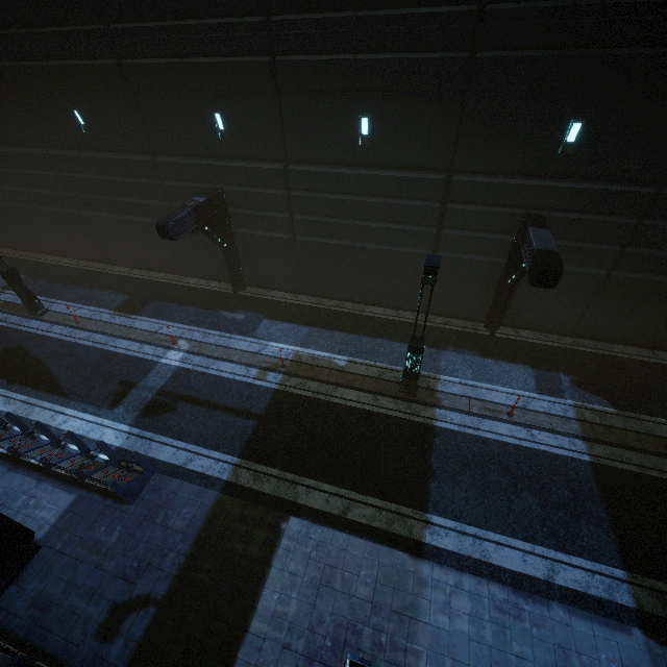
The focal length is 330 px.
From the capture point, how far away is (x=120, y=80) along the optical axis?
1229 cm

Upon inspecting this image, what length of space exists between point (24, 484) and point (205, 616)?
6.93 meters

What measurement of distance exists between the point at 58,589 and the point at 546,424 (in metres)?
14.0

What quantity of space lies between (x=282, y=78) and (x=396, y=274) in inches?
317

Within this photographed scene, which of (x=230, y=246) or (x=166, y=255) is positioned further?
(x=166, y=255)

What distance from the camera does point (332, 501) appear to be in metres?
9.20

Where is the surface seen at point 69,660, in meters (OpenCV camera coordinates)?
(-5.53, 6.84, 6.98)

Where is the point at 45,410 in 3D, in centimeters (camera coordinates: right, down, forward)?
(-1017, 270, 1177)

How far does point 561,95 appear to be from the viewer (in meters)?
9.26

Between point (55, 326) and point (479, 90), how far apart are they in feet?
62.5

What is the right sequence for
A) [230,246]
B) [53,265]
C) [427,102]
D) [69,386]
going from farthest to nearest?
[53,265], [230,246], [69,386], [427,102]

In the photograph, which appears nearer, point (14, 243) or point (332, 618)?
point (332, 618)

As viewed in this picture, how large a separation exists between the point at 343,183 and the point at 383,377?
7.35 m

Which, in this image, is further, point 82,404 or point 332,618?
point 82,404

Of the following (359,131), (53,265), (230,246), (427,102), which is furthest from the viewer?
(53,265)

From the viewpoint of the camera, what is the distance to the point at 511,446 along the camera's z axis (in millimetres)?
10258

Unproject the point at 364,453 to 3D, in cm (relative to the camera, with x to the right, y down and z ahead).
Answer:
(94, 369, 1021)

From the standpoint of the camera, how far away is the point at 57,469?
9.34 metres

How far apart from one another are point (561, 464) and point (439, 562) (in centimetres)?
478

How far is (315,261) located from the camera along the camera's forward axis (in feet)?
49.9

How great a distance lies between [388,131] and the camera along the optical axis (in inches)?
435

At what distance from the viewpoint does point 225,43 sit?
1057 cm

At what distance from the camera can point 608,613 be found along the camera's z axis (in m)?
7.30
